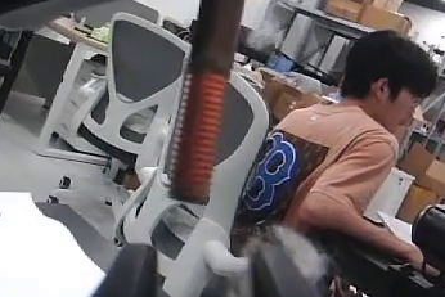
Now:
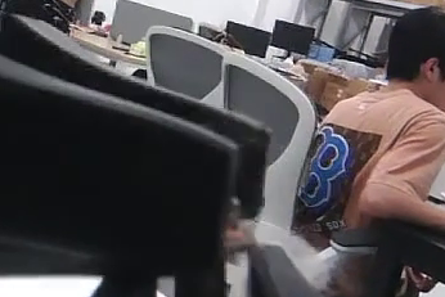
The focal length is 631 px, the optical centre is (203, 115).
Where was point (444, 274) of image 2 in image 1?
[371, 288]
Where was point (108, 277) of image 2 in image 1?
on the gripper
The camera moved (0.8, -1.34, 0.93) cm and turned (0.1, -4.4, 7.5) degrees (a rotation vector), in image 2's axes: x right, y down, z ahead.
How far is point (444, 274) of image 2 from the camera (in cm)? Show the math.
Match in image 1: (371, 288)
Lens distortion: small
Corrected for the turn = (371, 288) rotated by (-0.1, 4.4, -7.5) degrees = (446, 266)
Shift in y = 266 − 274 = -8 px, too small to triangulate
Depth ≈ 134.3 cm
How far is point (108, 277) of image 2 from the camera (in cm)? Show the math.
Match in image 1: it moves with the camera, so can't triangulate
Depth ≈ 10.1 cm
